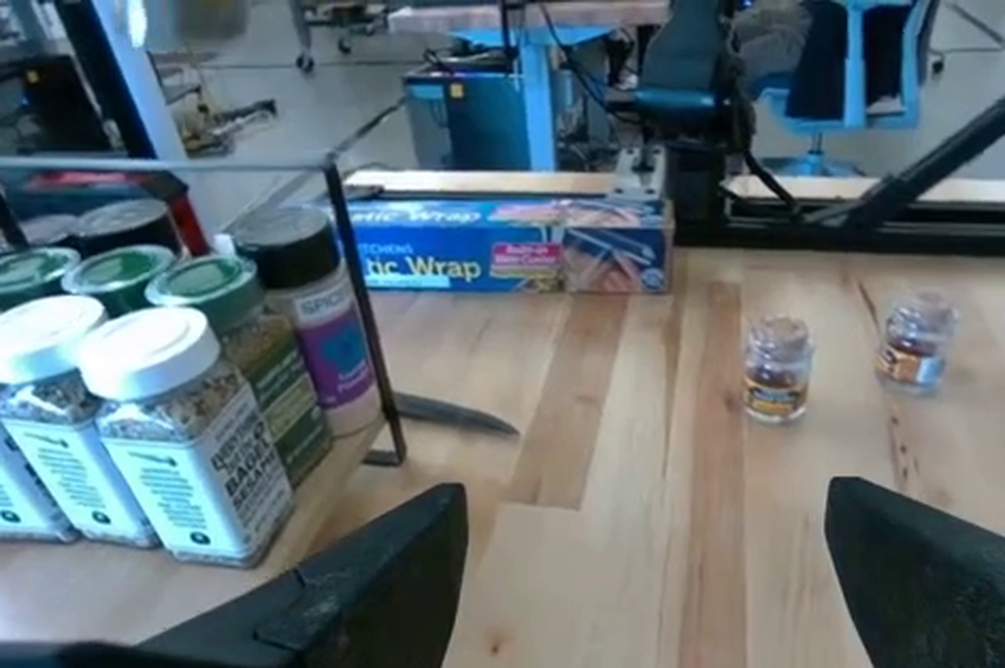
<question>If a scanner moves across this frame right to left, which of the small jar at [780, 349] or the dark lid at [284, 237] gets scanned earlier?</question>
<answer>the small jar</answer>
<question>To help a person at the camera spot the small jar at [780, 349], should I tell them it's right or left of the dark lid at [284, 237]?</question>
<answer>right</answer>
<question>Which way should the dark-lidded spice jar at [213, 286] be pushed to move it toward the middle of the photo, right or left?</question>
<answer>right</answer>
